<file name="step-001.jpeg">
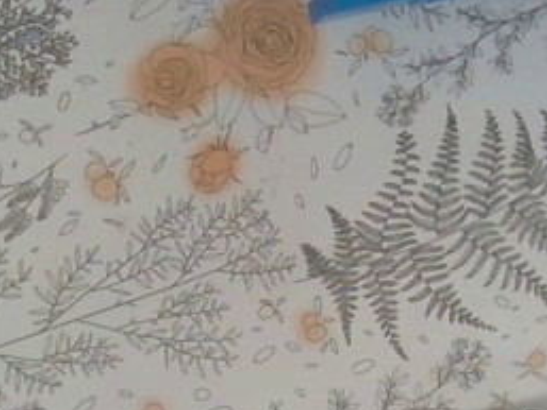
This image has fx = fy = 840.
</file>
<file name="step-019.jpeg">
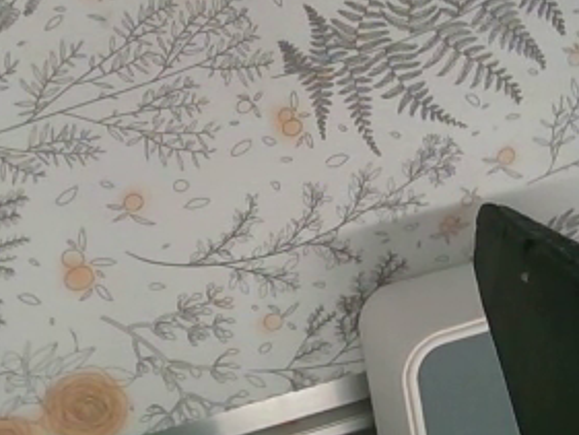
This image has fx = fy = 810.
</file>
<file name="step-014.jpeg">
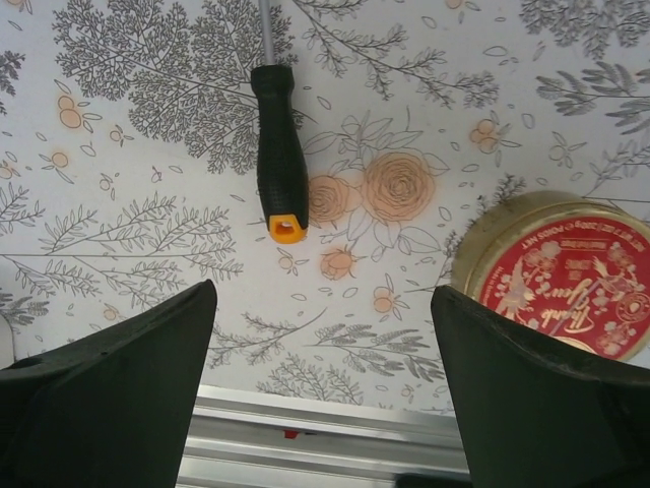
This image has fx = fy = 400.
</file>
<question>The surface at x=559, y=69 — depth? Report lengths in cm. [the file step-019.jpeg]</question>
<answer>38.9 cm</answer>
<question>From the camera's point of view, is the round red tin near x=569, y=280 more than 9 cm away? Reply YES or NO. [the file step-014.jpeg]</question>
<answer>YES</answer>
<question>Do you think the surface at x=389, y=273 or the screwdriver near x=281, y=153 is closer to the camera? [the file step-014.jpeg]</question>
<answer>The screwdriver near x=281, y=153</answer>
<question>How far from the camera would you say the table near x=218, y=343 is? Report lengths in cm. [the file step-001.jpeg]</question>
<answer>35.7 cm</answer>
